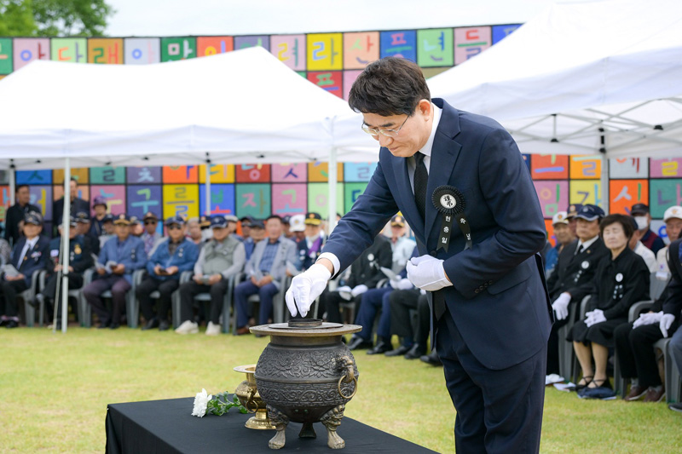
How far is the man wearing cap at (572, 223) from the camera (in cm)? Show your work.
Endpoints: (579, 203), (574, 237)
Real size: about 35.1 cm
Size in pixels = sqrt((579 - 574)^2 + (237 - 203)^2) = 34 px
Focal length: about 740 px
Depth = focal length * real size / size in pixels = 740 * 35.1 / 34 = 763.9 cm
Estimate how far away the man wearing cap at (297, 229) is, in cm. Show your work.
Endpoints: (297, 214), (297, 244)
Real size: about 38.5 cm
Size in pixels = 244 - 214 = 30 px
Depth = focal length * real size / size in pixels = 740 * 38.5 / 30 = 949.7 cm
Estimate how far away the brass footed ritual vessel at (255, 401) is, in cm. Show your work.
Endpoints: (241, 365), (261, 430)
Real size: about 25.0 cm
Size in pixels = sqrt((261 - 241)^2 + (430 - 365)^2) = 68 px
Depth = focal length * real size / size in pixels = 740 * 25.0 / 68 = 272.1 cm
